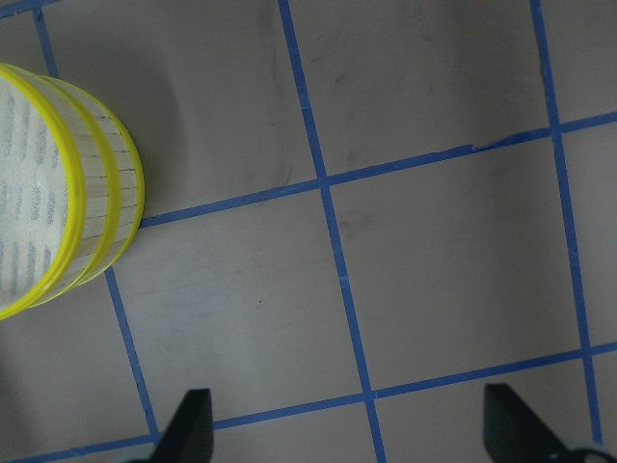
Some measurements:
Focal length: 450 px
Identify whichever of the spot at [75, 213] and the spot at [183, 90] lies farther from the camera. the spot at [183, 90]
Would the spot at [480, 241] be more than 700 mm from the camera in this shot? no
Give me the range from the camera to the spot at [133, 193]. 424 mm
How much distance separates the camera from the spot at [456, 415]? 492 mm
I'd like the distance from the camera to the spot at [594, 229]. 457 mm
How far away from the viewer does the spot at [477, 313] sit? 474 mm
